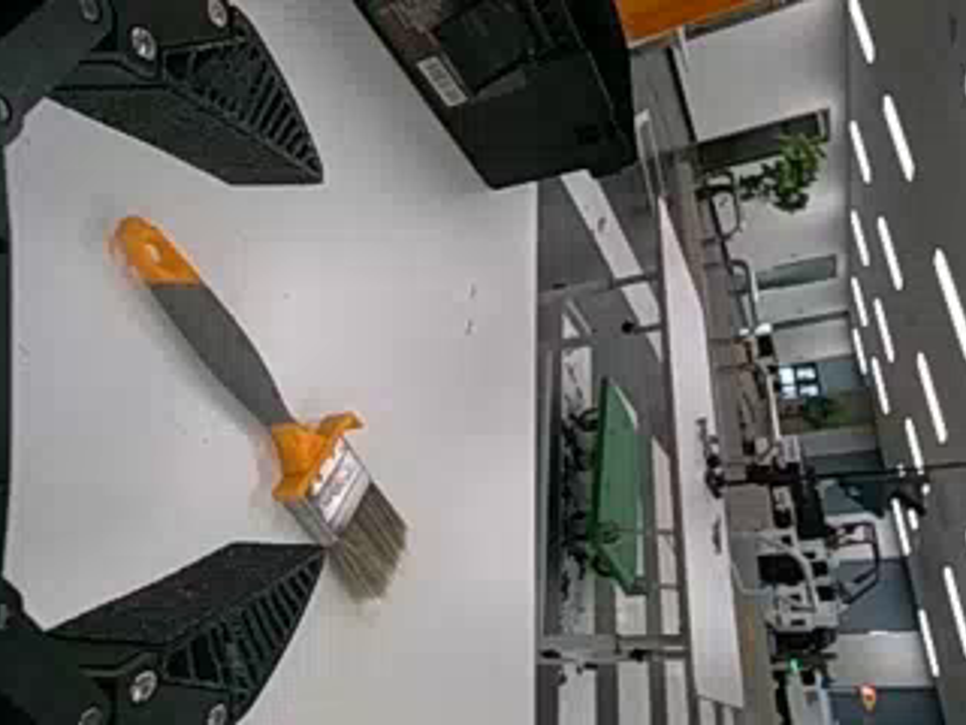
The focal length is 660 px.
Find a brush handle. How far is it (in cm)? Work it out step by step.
Position in the image: (191, 306)
Opposite edges: (127, 221), (283, 425)
Apparent size = sqrt((283 - 127)^2 + (425 - 221)^2) = 257 px
Real size ≈ 11.4 cm
Depth = focal length * real size / apparent size = 660 * 11.4 / 257 = 29.3 cm
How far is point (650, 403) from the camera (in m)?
4.63
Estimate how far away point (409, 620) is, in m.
0.41
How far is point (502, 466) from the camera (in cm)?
57.3
